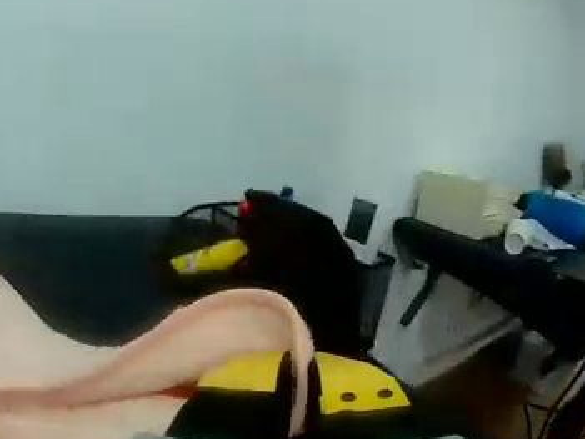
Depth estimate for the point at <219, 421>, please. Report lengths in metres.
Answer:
The range from the camera to the point at <219, 421> is 0.073 m.
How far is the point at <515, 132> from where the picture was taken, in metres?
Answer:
From where the picture was taken, the point at <515, 132> is about 1.148 m away.
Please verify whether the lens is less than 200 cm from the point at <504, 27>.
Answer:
Yes
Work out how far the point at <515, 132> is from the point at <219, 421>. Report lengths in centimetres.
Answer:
From the point at <515, 132> to the point at <219, 421> it is 145.1 cm.
